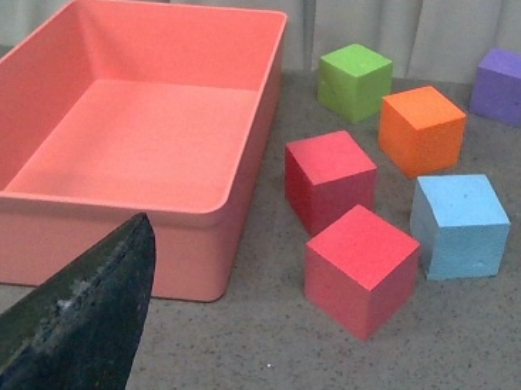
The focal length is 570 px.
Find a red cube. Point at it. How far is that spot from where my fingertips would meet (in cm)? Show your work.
Where the fingertips would meet: pixel (392, 235), depth ≈ 10.2 cm
Red cube: pixel (362, 259), depth ≈ 39.4 cm
Ahead = object depth - fingertip depth = 39.4 - 10.2 = 29.2 cm
Right of the fingertips ≈ 0.9 cm
Down from the fingertips ≈ 7.0 cm
Distance = sqrt(ahead^2 + right^2 + down^2) = sqrt(29.2^2 + 0.9^2 + 7.0^2) = 30.0 cm
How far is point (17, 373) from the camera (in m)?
0.064
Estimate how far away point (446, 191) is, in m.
0.460
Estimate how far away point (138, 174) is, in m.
0.547
